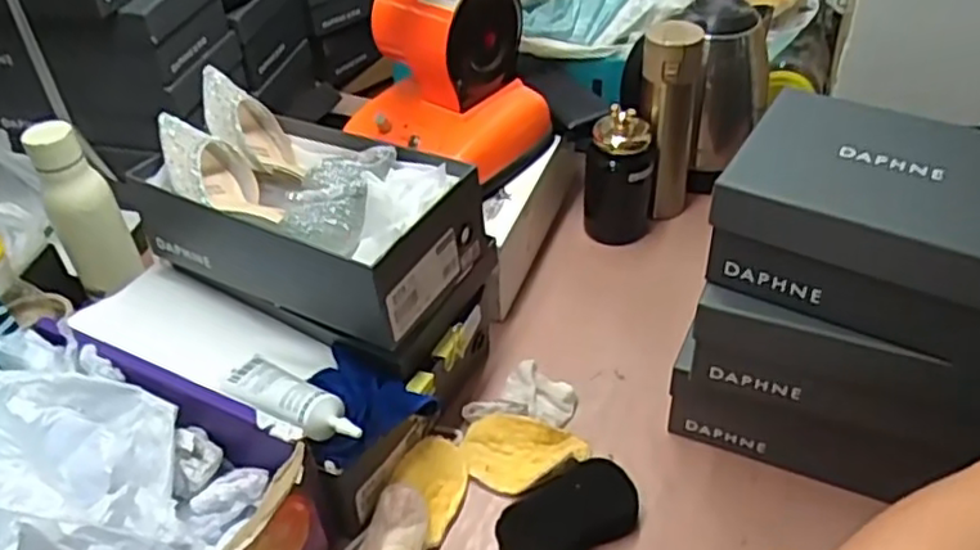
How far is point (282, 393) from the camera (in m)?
0.65
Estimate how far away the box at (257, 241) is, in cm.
74.1
